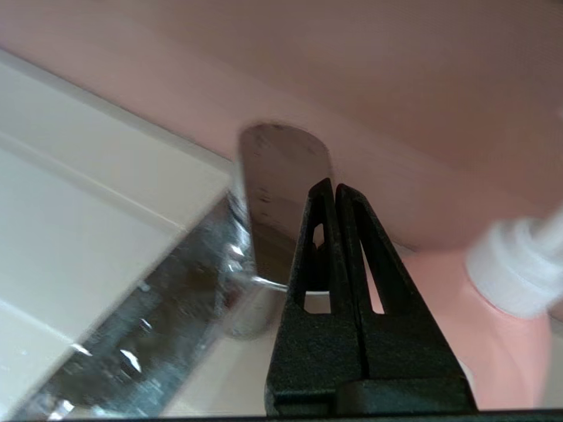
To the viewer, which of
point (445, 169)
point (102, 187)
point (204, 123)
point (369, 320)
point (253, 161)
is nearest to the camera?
point (369, 320)

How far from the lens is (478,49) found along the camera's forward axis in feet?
0.52

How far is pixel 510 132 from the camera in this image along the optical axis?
17.0 cm

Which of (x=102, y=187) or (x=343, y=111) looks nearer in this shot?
(x=343, y=111)

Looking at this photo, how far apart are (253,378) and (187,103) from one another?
18.9cm

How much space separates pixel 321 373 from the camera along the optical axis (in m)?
0.07

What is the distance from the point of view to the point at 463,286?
5.30 inches

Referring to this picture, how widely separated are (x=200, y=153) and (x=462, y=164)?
0.17 meters

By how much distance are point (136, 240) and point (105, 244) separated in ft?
0.07

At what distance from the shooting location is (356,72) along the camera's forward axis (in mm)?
189

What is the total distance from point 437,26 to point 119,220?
10.60 inches

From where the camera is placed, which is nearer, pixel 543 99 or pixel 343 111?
pixel 543 99

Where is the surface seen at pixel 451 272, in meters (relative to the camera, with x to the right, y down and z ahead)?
(0.065, 0.024, 0.140)

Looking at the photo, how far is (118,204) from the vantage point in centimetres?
32.6

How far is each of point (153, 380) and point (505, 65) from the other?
0.628ft

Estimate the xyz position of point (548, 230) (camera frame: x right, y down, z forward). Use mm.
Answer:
(86, 6, 114)

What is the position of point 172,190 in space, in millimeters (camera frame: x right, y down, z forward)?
(-83, -16, 296)

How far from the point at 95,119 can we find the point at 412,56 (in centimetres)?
22.9

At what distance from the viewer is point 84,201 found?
0.32 meters

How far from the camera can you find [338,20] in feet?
0.59

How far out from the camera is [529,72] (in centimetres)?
15.2

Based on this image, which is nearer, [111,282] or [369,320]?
[369,320]

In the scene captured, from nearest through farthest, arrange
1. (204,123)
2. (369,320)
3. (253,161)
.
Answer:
(369,320)
(253,161)
(204,123)
